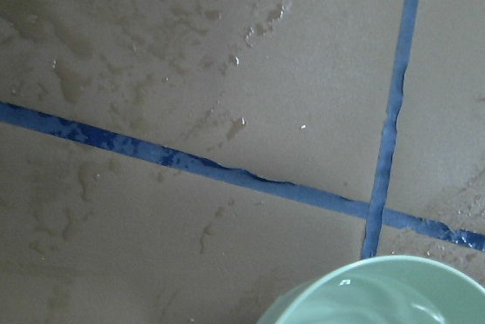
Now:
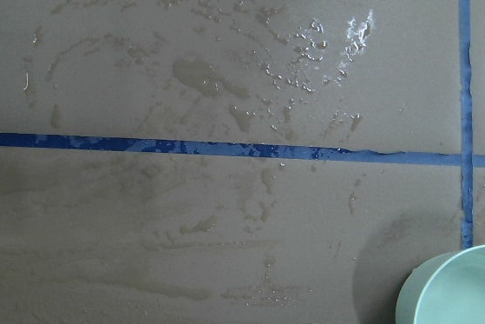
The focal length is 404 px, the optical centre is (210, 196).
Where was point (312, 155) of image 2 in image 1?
[163, 159]
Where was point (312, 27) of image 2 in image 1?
out of view
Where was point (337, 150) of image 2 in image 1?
[201, 161]
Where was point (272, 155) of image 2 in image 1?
[104, 145]
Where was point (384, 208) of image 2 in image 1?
[251, 257]
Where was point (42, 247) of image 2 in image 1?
out of view
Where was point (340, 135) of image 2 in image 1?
[210, 141]
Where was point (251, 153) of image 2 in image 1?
[71, 135]
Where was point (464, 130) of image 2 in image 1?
[379, 174]
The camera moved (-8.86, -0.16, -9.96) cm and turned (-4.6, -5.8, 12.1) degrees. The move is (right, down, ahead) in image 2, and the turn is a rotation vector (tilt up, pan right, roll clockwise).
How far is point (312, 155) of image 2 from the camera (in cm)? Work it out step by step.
Same point in image 1: (163, 159)
Lens distortion: small
Corrected for the turn = (163, 159) rotated by (4.6, 5.8, -12.1) degrees = (193, 133)
Disparity in x = 193 − 312 = -119 px
Pixels from centre = 193 − 210 = -17 px
Depth = (focal length × move right − pixels from centre × move ahead) / disparity = (404 × (-8.86) − (-17) × (-9.96)) / (-119) = (-3579.44 − 169.32) / (-119) = -3748.76 / (-119) = 31.5 cm
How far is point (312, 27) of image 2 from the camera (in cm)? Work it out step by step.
Same point in image 1: out of view, so can't triangulate
Depth by eye ≈ 31.8 cm
